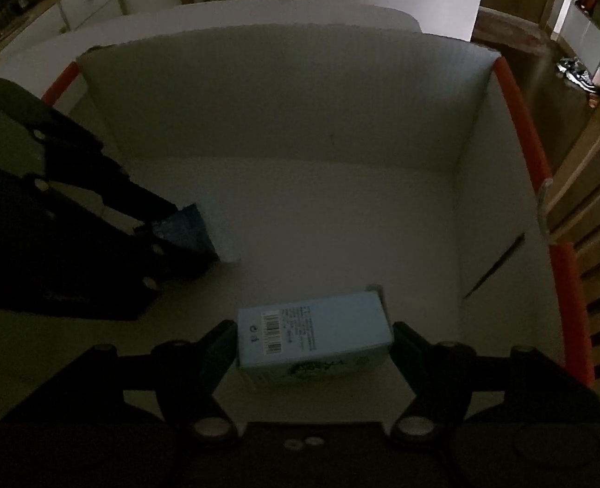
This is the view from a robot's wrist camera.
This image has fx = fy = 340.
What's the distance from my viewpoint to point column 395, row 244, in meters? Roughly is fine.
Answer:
About 0.21 meters.
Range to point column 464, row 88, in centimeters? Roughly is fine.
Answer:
About 17 centimeters.
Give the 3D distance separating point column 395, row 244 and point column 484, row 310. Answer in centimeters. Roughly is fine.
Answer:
About 7 centimeters.
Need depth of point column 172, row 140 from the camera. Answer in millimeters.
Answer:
About 241 millimeters.
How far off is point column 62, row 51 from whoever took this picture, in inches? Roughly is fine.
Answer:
About 17 inches.
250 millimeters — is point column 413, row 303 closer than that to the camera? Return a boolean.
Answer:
True
